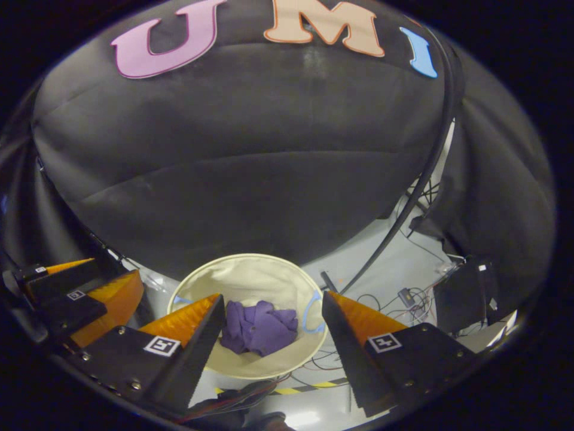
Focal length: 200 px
Seen from the camera, the spot at x=211, y=151 lies at a depth of 42 centimeters.
Looking at the spot at x=189, y=249 and the spot at x=365, y=296, what sits nearer the lens is the spot at x=189, y=249.
The actual distance between the spot at x=253, y=346 and the spot at x=394, y=275 is close to 87 centimeters.
Going straight from the spot at x=250, y=128 to the spot at x=152, y=293 covers 99 centimeters.
